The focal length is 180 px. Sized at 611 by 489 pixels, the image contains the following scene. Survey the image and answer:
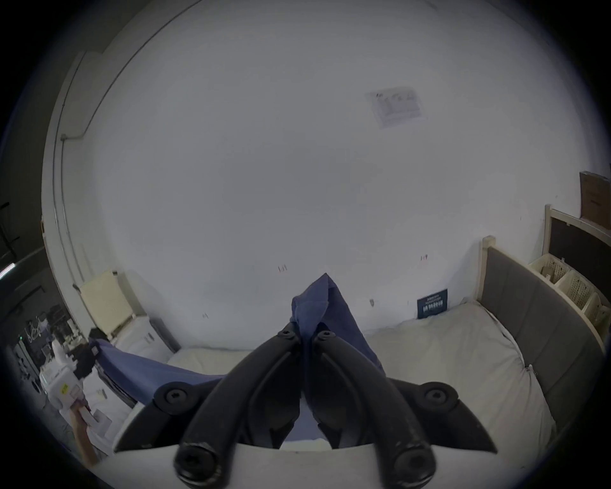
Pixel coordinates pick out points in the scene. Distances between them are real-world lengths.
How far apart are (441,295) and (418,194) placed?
511 mm

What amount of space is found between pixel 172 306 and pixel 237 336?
553mm

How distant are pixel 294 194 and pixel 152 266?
1.104 metres

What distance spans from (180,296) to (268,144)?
106.0 centimetres

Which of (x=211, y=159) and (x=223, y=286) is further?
(x=223, y=286)

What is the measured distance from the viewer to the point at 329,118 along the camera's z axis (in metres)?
0.569

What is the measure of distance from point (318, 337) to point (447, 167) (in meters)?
0.812

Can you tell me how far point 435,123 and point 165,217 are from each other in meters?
1.388

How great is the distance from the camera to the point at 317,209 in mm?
684

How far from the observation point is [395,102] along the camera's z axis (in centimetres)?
50.2

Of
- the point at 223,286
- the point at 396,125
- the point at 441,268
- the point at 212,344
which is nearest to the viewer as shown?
the point at 396,125

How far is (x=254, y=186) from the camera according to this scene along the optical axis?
0.693 meters

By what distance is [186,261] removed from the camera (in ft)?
2.857

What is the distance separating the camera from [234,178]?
69.2cm

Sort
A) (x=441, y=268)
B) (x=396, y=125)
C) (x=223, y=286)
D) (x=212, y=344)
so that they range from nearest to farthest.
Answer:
1. (x=396, y=125)
2. (x=441, y=268)
3. (x=223, y=286)
4. (x=212, y=344)

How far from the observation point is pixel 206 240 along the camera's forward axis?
80.6cm

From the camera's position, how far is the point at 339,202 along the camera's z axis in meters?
0.664

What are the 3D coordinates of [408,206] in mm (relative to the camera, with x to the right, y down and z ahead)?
(401, -149, 624)

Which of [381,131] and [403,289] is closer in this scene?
[381,131]

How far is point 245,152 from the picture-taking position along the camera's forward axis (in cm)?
65.2

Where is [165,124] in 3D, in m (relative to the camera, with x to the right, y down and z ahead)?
(-0.756, -0.652, 0.639)

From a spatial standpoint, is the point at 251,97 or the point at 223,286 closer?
the point at 251,97

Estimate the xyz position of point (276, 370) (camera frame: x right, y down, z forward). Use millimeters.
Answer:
(-12, 53, 64)
